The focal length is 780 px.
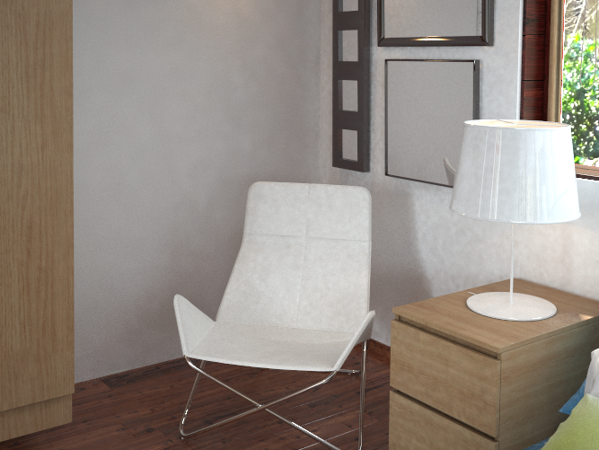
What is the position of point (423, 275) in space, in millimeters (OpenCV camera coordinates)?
(515, 204, 3308)

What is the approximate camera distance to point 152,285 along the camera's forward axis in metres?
3.38

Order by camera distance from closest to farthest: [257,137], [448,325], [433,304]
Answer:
[448,325], [433,304], [257,137]

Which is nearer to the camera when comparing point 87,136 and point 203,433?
point 203,433

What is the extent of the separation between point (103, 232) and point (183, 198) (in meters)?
0.37

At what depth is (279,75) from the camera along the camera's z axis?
3.57 m

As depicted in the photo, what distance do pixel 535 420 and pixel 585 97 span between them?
3.69ft

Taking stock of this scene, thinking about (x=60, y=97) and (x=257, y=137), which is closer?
(x=60, y=97)

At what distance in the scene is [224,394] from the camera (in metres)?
3.16

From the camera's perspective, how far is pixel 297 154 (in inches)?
146

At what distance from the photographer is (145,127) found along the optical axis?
3.23m

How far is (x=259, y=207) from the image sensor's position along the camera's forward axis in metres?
3.18

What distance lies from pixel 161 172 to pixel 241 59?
616mm

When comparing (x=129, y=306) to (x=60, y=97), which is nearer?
(x=60, y=97)

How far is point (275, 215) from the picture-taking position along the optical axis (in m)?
3.16

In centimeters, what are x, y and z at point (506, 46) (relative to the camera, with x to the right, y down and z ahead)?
(76, -65, 279)

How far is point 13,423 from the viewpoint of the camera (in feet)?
8.37

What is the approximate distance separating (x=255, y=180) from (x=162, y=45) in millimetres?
760

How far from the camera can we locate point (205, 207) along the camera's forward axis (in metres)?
3.46

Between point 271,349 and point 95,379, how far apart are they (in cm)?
89

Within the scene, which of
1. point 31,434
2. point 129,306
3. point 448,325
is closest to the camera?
point 448,325

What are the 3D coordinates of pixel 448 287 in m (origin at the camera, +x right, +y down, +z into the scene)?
(0.60, 0.25, 3.20)

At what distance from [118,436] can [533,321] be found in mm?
1454
